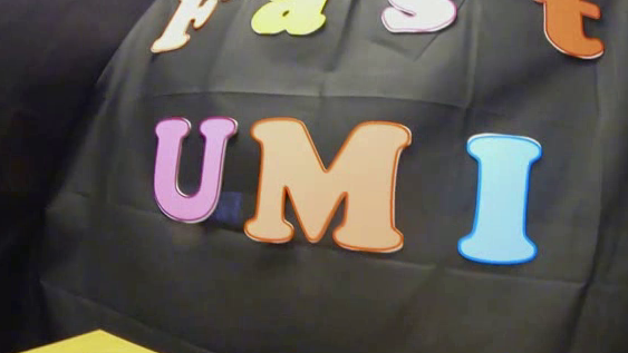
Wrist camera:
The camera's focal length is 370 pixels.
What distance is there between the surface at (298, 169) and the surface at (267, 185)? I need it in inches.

3.3 in

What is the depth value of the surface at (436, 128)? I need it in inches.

29.0 in

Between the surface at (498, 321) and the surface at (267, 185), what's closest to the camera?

The surface at (498, 321)

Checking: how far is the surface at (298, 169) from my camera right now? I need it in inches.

32.1 in

